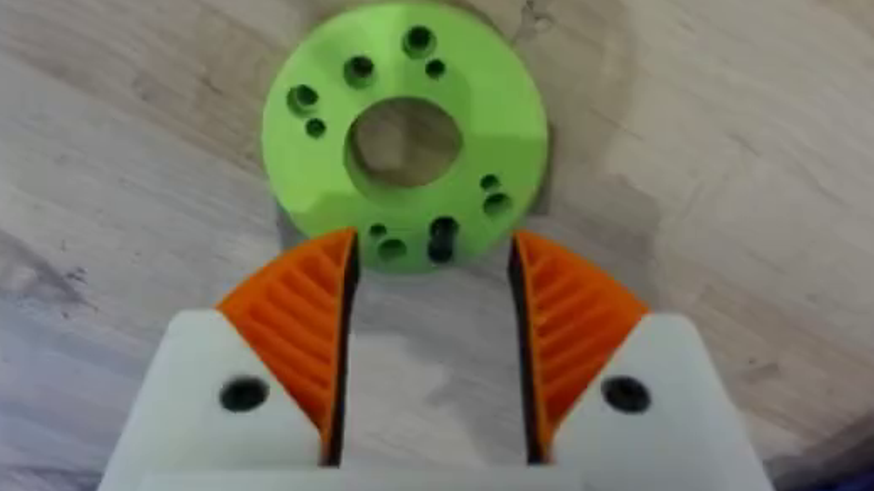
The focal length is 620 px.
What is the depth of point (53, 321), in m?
0.255
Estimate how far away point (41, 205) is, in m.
0.230
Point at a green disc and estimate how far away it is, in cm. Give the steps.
Position in the image: (405, 49)
Edges: (282, 67), (533, 199)
Size in the image = sqrt((533 - 282)^2 + (199 - 67)^2) = 284 px
True size ≈ 9.0 cm
Distance from the camera = focal length * true size / size in the image = 620 * 9.0 / 284 = 19.6 cm
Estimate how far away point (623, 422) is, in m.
0.111
